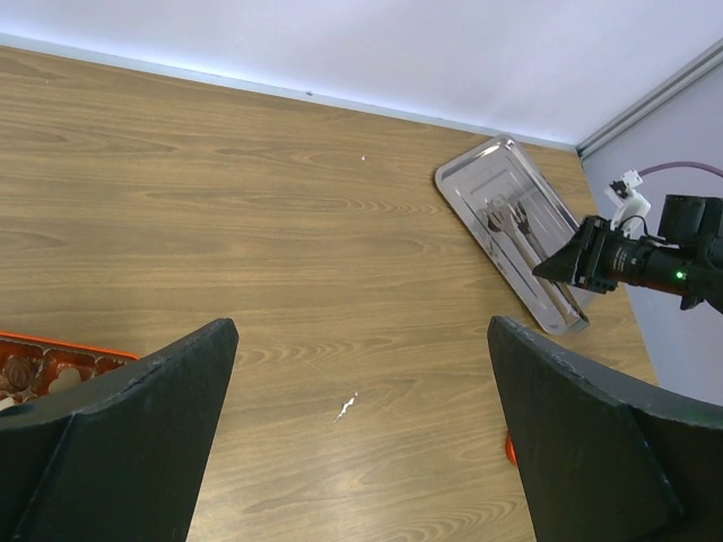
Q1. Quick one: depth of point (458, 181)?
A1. 76.6 cm

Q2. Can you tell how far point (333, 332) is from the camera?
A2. 57.0 cm

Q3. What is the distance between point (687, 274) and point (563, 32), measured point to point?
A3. 42.2 cm

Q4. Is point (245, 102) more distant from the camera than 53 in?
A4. no

